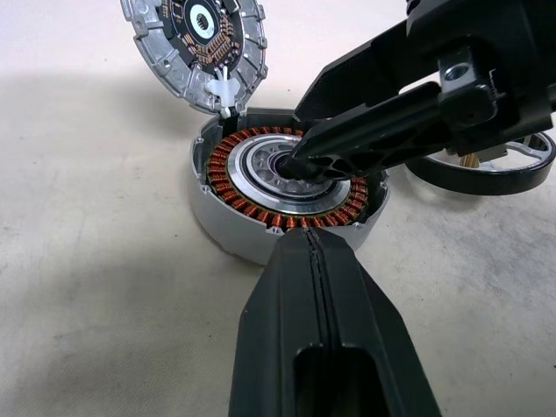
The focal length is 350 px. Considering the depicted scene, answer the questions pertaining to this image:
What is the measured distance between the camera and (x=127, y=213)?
15.9 centimetres

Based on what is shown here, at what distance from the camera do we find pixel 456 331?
0.143m

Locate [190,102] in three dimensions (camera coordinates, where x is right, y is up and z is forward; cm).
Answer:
(-4.1, 5.0, 16.0)

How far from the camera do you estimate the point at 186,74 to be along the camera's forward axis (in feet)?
0.525

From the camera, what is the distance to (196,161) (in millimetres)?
155

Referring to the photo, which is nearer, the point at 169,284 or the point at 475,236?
the point at 169,284

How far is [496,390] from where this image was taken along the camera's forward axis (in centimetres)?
12.8

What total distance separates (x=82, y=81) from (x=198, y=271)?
174mm

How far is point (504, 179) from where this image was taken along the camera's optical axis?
18.4cm

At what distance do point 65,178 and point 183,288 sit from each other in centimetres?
8.8

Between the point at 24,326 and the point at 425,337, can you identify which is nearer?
the point at 24,326

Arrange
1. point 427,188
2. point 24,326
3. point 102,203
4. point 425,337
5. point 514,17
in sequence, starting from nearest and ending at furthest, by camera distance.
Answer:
point 514,17 → point 24,326 → point 425,337 → point 102,203 → point 427,188

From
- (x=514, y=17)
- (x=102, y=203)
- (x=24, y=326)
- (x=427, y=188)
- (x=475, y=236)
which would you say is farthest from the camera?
(x=427, y=188)

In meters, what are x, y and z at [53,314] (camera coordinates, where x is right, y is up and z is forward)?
(-0.080, -0.038, 0.121)

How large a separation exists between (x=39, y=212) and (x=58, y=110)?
85 millimetres

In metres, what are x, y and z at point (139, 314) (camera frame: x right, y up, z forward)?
(-0.051, -0.039, 0.126)

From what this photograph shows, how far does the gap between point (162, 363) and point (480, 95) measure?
125mm

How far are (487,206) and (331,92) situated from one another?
12.1 cm

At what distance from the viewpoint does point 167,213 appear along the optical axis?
0.537 feet

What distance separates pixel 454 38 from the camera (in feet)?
0.321

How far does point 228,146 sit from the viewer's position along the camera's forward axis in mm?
175

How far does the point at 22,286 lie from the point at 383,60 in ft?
0.541

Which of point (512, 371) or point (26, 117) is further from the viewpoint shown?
point (26, 117)
